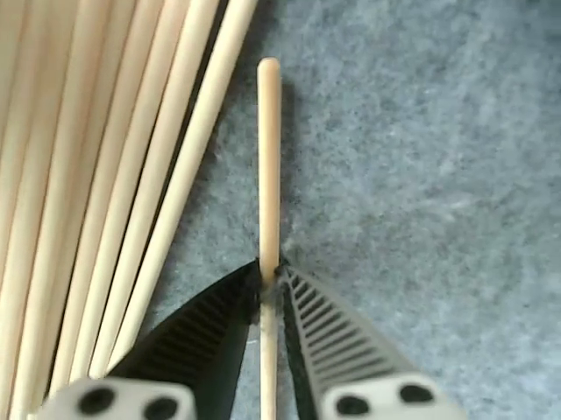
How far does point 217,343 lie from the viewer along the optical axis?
0.092 meters

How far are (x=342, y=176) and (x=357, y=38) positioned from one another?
0.112ft

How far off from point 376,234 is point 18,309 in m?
0.114

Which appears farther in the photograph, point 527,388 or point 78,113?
point 527,388

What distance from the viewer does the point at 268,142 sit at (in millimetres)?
99

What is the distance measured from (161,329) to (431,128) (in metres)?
0.082

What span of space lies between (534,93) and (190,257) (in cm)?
10.1

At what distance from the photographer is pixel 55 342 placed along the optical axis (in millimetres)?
137

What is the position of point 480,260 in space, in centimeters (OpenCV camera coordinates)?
(5.9, 1.5, 11.6)

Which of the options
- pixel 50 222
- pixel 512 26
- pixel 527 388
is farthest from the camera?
pixel 527 388

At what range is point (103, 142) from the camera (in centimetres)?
10.0

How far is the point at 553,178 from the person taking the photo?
10.4 centimetres

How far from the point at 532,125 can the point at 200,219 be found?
9.0 centimetres

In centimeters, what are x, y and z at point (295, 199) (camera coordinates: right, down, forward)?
(0.4, -0.3, 11.0)

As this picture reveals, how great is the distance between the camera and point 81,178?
0.104 metres

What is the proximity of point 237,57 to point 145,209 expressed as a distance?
4.6 centimetres

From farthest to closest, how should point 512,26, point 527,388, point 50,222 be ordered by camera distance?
1. point 527,388
2. point 50,222
3. point 512,26

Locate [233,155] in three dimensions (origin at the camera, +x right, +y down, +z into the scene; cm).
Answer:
(-1.2, -1.4, 10.5)

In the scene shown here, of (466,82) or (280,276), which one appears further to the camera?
(280,276)

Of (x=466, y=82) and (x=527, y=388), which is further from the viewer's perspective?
(x=527, y=388)

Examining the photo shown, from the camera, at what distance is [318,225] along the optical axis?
113 mm

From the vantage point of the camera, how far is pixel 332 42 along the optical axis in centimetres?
9.2

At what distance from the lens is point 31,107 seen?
9.5 cm
